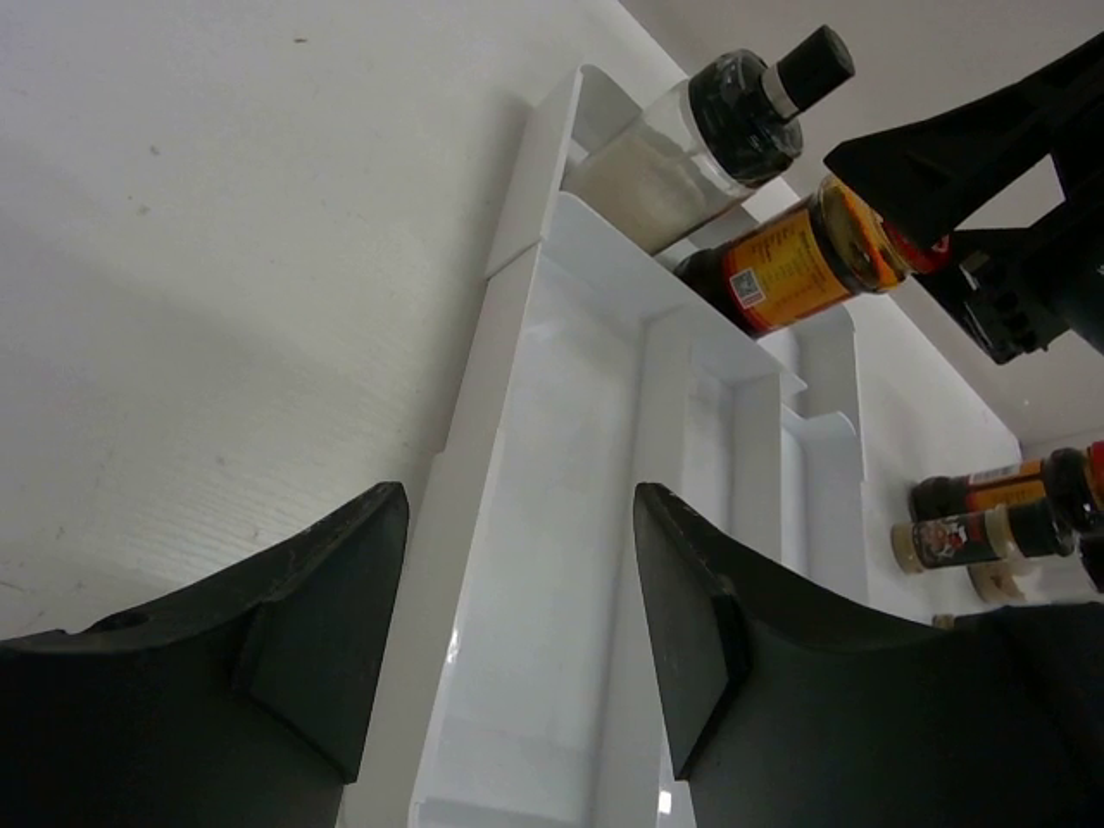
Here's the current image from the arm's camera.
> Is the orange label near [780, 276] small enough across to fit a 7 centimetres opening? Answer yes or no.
Yes
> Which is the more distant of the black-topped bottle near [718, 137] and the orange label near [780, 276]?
orange label
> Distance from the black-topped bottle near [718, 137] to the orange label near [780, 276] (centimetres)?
8.7
